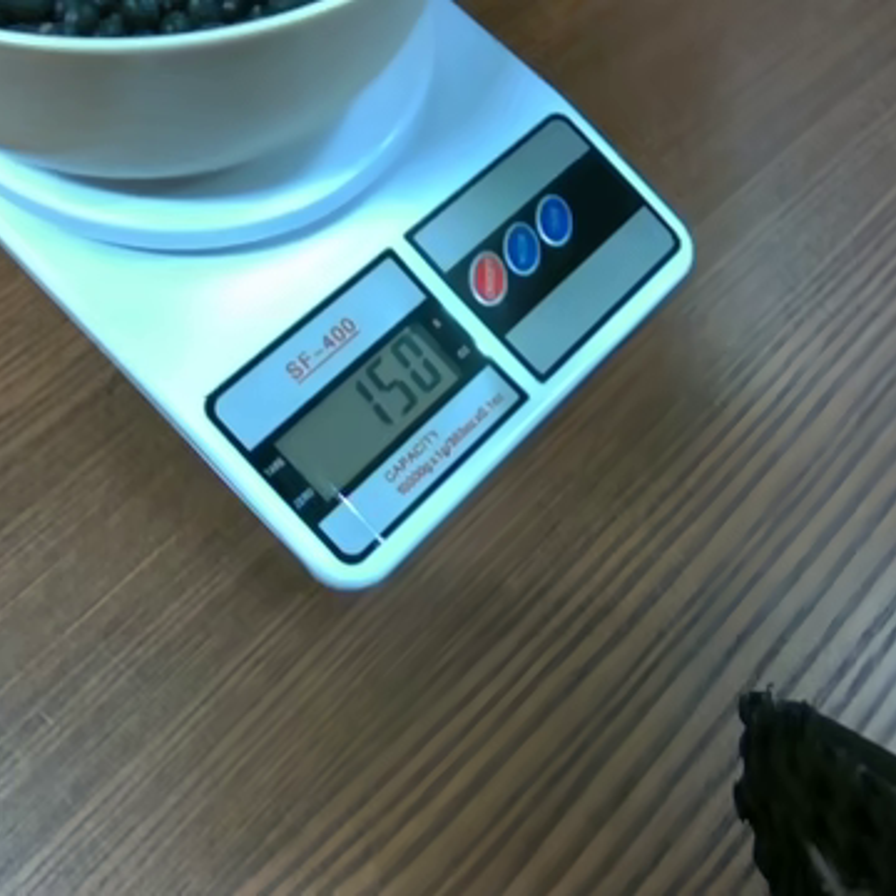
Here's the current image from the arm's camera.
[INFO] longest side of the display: 2 inches
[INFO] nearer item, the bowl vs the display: the bowl
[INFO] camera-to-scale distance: 8 inches
